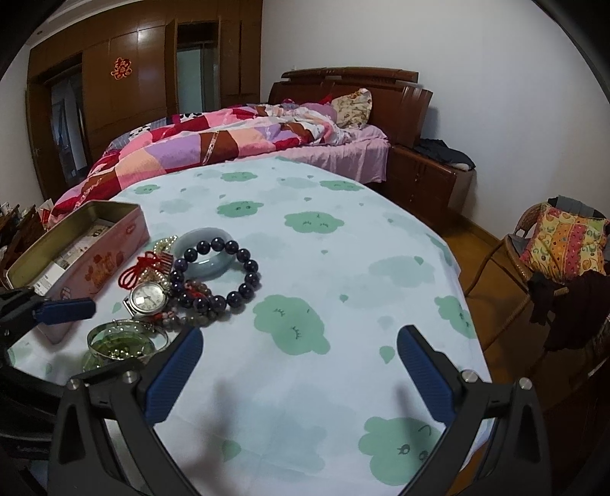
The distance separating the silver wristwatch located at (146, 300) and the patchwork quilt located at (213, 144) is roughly 952 mm.
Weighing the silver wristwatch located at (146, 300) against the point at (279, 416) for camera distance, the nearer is the point at (279, 416).
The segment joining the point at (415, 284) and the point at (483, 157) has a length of 1648 mm.
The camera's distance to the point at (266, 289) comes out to 200 mm.
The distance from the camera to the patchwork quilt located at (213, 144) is 902 mm.
